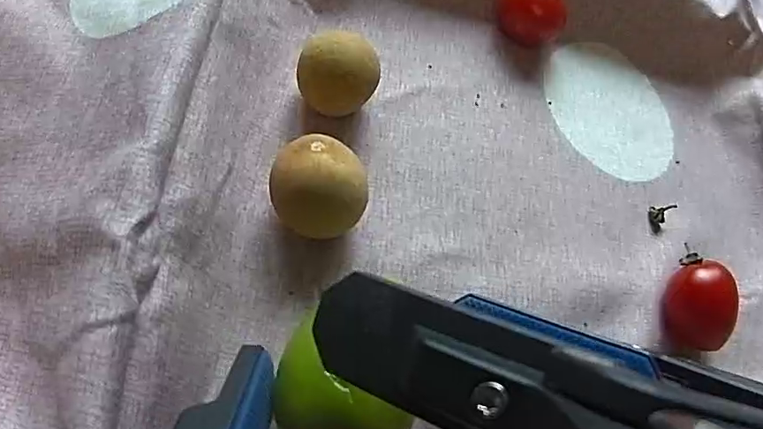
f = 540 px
**Question:** width of the small yellow-green fruit at pixel (337,64)? (in mm) Answer in a sentence.
**Answer:** A grasp on the small yellow-green fruit at pixel (337,64) requires a jaw opening of about 25 mm.

**Question:** How distant is the large green fruit at pixel (328,415) from the small yellow-green fruit at pixel (337,64)? (in mm) Answer in a sentence.
**Answer:** Taking depth into account, the small yellow-green fruit at pixel (337,64) and the large green fruit at pixel (328,415) are 98 mm apart.

**Question:** depth from camera for the large green fruit at pixel (328,415)
(in mm) Answer in a sentence.
**Answer:** In camera coordinates, the large green fruit at pixel (328,415) has a depth of 101 mm.

